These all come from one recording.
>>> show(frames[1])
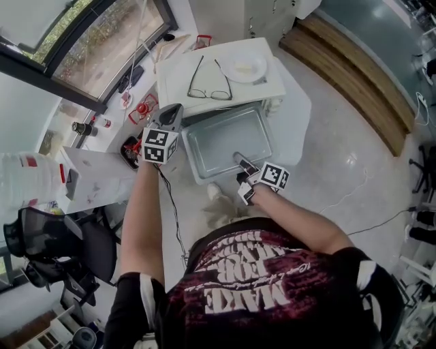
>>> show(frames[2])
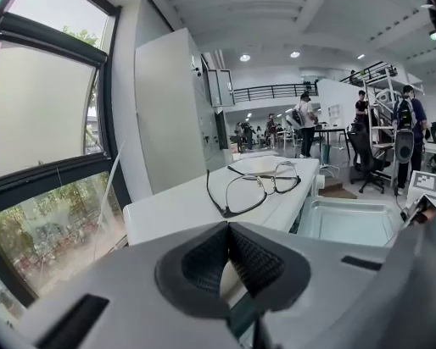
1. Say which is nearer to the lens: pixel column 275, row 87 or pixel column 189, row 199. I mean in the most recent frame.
Pixel column 189, row 199.
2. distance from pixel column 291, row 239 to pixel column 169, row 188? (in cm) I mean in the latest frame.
Around 83.9 cm.
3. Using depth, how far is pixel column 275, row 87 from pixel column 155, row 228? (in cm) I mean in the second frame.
Around 663.9 cm.
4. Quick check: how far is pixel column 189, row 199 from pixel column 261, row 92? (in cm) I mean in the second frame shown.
Around 632.0 cm.
